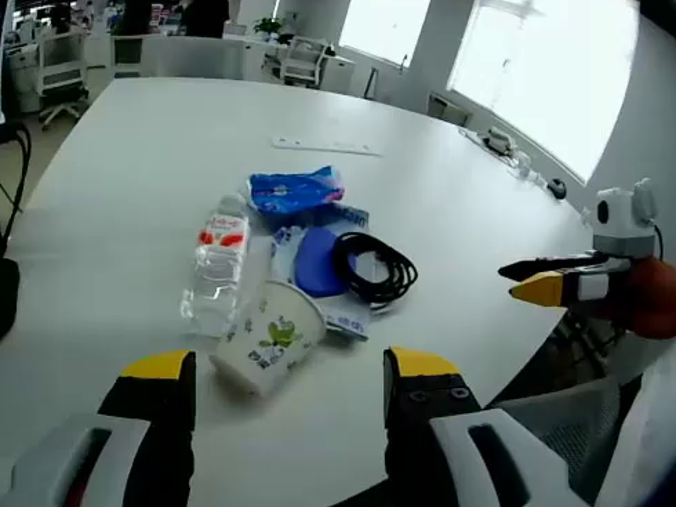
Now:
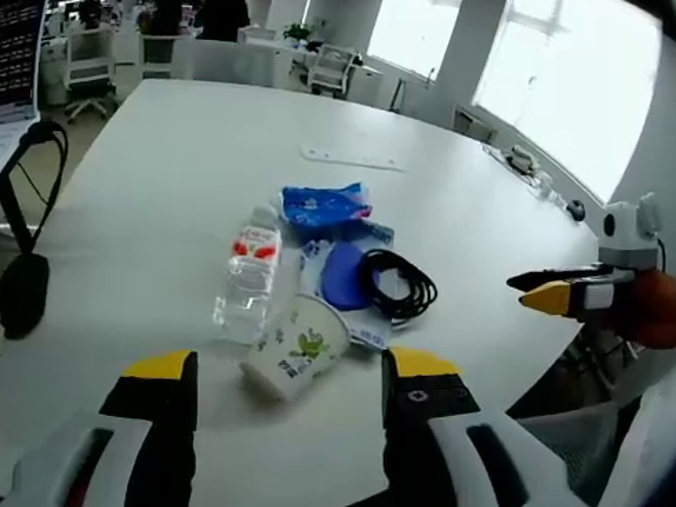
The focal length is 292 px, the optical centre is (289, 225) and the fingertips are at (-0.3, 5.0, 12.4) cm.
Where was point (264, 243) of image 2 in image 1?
[231, 230]
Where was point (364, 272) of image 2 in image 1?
[339, 256]
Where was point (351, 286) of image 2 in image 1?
[325, 271]
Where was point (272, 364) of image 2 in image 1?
[242, 355]
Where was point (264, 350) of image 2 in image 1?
[232, 341]
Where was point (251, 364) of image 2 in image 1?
[220, 356]
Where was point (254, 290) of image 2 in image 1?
[221, 280]
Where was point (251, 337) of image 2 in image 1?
[220, 329]
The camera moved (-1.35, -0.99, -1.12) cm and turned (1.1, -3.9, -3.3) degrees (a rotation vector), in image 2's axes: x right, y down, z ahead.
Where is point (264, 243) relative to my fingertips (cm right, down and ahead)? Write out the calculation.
In image 1: (231, 230)
Lens distortion: too large to triangulate
Depth ≈ 29.7 cm
Right of the camera = (x - centre x) * depth / focal length = (264 - 289) * 29.7 / 292 = -2.5 cm
Down from the camera = (y - centre y) * depth / focal length = (243 - 225) * 29.7 / 292 = 1.8 cm
From the fingertips = (right, down, depth) - fingertips = (-2.5, 1.8, 29.7) - (-0.3, 5.0, 12.4) = (-2.2, -3.2, 17.3) cm
Would the fingertips close on that exact spot? no
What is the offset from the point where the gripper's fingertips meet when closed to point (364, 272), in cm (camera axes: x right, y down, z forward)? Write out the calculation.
In image 1: (339, 256)
Lens distortion: small
With the camera's turn undone = (339, 256) rotated by (-1.1, 3.9, 3.3) degrees = (358, 266)
Shift in x = 358 - 364 = -6 px, too small to triangulate
Depth ≈ 34.5 cm
Right of the camera ≈ 9.2 cm
Down from the camera ≈ 5.7 cm
From the fingertips = (right, down, depth) - fingertips = (9.2, 5.7, 34.5) - (-0.3, 5.0, 12.4) = (9.5, 0.7, 22.1) cm
Would the fingertips close on that exact spot? no
